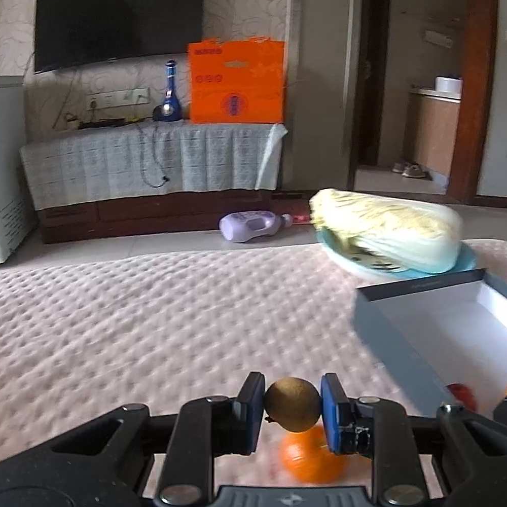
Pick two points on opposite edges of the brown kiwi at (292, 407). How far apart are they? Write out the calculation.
Actual span ≈ 2.2 cm
Opposite edges: (292, 377), (292, 432)
Apparent span = 432 − 377 = 55 px
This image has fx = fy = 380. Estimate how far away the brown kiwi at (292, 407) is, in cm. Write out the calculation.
Depth = focal length × actual span / apparent span = 380 × 2.2 / 55 = 15.2 cm
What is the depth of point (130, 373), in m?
0.285
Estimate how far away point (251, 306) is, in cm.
38.1
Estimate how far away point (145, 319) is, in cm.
35.3
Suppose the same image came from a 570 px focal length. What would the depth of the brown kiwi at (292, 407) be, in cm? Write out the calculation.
Depth = focal length × actual span / apparent span = 570 × 2.2 / 55 = 22.8 cm
